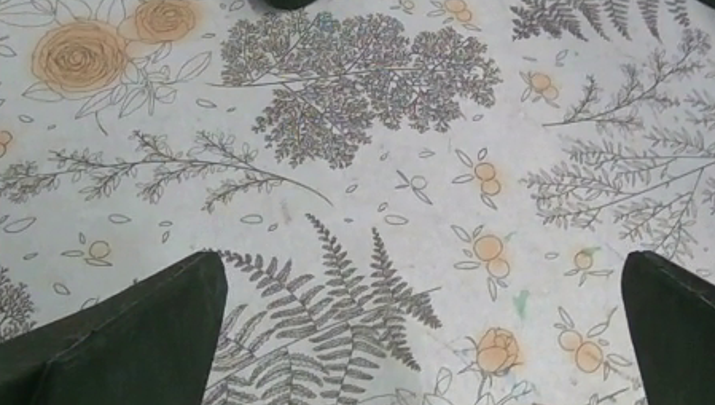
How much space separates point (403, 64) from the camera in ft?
1.075

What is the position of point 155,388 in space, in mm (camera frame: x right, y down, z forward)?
(-32, 30, 116)

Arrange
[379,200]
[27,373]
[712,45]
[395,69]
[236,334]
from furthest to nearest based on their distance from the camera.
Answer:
[712,45] > [395,69] > [379,200] > [236,334] > [27,373]

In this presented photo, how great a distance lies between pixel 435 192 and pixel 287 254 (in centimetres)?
6.9

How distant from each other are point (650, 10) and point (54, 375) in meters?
0.357

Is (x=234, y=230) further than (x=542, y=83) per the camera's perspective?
No

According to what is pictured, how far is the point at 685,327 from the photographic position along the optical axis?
10.9 cm

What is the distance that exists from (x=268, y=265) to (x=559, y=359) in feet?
0.406

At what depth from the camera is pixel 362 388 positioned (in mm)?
264

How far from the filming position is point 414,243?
290 mm

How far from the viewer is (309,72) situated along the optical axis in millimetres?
322

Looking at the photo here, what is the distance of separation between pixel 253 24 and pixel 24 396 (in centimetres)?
27.1

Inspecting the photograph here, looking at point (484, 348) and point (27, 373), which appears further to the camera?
point (484, 348)

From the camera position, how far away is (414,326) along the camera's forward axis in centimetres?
27.6

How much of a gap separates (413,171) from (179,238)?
0.333 feet

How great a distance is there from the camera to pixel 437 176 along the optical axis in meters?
0.304

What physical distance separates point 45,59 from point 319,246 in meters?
0.147

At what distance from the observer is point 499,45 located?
33.8 cm

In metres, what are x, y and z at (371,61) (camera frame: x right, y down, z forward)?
(0.007, -0.068, 0.327)

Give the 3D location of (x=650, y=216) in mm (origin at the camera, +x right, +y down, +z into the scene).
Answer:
(135, 6, 304)

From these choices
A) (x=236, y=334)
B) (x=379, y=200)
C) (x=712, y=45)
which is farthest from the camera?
(x=712, y=45)

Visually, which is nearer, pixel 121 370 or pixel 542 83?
pixel 121 370

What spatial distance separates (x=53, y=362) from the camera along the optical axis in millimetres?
90
